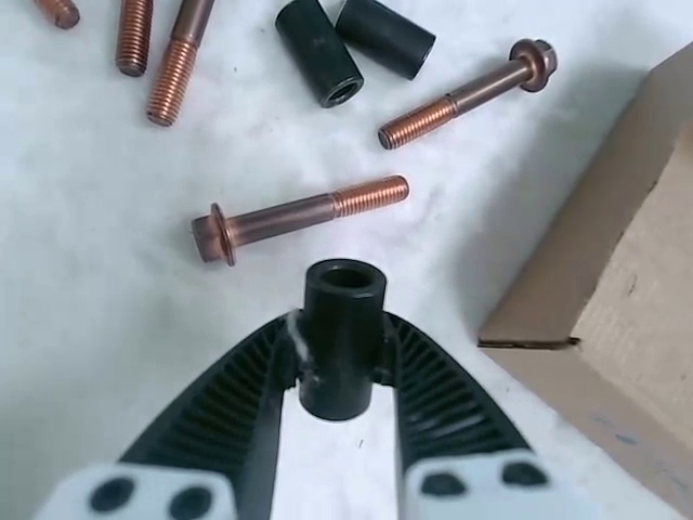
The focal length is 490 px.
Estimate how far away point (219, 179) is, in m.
0.168
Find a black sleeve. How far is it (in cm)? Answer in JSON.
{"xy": [344, 309], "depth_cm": 10.9}
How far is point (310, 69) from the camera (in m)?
0.168
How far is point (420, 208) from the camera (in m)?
0.183
